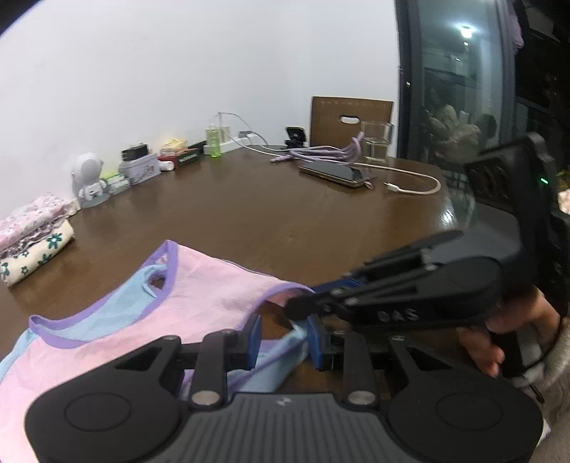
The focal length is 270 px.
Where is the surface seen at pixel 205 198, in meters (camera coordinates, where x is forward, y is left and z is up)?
(0.463, 0.145, 0.109)

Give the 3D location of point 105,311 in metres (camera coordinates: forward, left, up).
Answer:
(0.220, 0.181, -0.054)

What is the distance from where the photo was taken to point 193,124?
80.1 cm

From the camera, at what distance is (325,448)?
0.136 feet

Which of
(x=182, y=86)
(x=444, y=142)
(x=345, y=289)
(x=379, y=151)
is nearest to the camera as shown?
(x=345, y=289)

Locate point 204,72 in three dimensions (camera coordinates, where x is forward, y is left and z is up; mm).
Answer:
(750, 288, 667)

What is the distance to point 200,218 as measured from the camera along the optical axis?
0.395 m

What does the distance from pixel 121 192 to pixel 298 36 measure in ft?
4.146

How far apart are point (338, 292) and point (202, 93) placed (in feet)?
3.033

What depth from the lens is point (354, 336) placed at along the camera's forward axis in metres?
0.102

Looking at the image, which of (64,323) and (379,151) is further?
(379,151)

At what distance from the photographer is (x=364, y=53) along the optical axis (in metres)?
1.065

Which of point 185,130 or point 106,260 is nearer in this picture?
point 106,260

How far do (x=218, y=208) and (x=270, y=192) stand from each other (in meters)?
0.102

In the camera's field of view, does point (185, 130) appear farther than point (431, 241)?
Yes

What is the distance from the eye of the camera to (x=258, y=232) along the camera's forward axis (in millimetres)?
343

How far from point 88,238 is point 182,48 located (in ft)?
2.352

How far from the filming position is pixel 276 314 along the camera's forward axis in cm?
22.2

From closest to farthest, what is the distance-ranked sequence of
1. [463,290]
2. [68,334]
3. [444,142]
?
[463,290] < [68,334] < [444,142]

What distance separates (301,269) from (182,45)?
34.67 inches

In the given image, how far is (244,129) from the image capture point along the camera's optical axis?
91.5cm

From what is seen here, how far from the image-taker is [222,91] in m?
0.857

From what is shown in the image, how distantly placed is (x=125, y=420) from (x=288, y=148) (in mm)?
811
